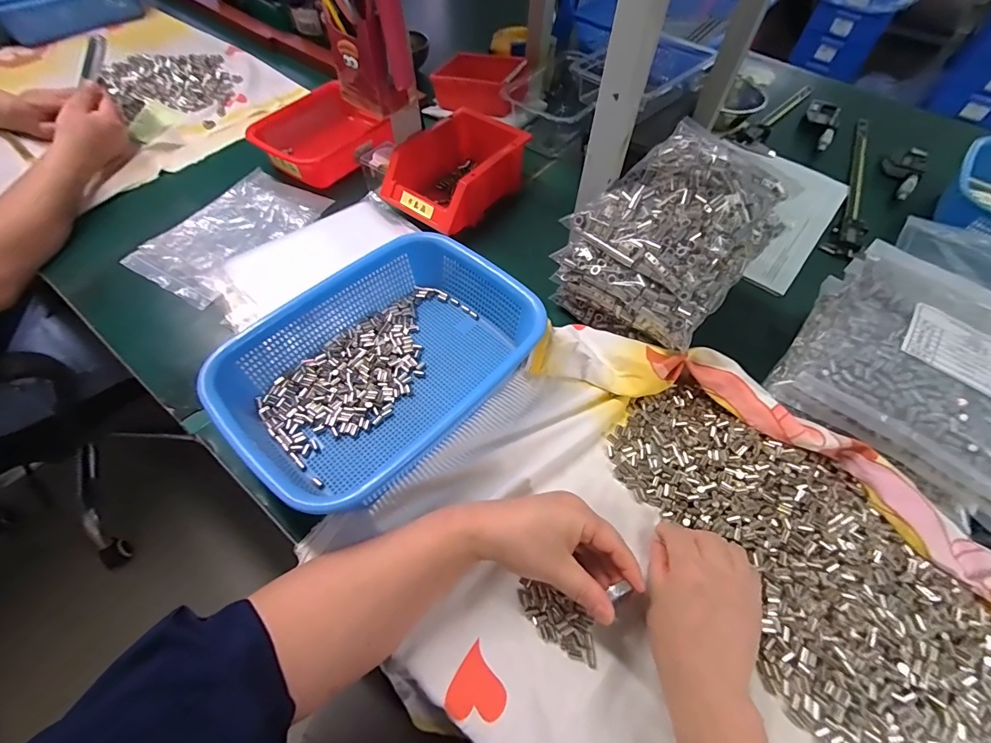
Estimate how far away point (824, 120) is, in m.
0.730
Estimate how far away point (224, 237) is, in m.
0.548
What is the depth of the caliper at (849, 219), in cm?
66.6
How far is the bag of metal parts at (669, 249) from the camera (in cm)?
46.9
